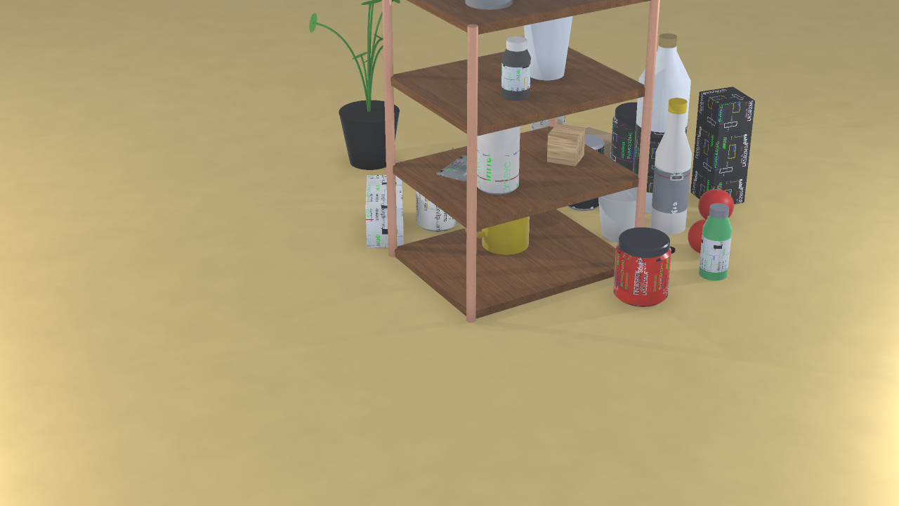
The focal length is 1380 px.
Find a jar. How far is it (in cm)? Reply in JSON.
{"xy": [642, 267], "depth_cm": 209.9}
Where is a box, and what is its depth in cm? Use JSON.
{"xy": [381, 212], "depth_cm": 228.3}
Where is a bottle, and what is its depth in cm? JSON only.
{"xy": [672, 173], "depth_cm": 230.2}
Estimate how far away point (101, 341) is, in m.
2.05
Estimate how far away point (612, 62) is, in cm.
311.2
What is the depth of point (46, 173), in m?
2.58
